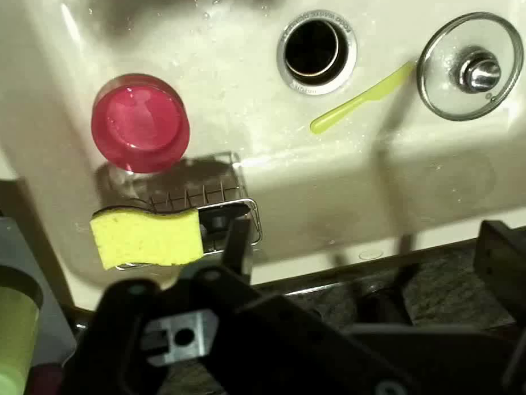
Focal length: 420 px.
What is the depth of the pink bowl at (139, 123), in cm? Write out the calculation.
Real size ≈ 12.9 cm
Edge pixels: (140, 74), (140, 172)
Apparent size = 172 - 74 = 98 px
Distance = focal length * real size / apparent size = 420 * 12.9 / 98 = 55.3 cm
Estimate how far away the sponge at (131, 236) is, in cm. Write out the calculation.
Real size ≈ 11.5 cm
Edge pixels: (95, 238), (200, 233)
Apparent size = sqrt((200 - 95)^2 + (238 - 233)^2) = 105 px
Distance = focal length * real size / apparent size = 420 * 11.5 / 105 = 46.0 cm
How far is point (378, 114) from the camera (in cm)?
63.8
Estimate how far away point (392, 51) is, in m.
0.597
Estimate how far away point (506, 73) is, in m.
0.645
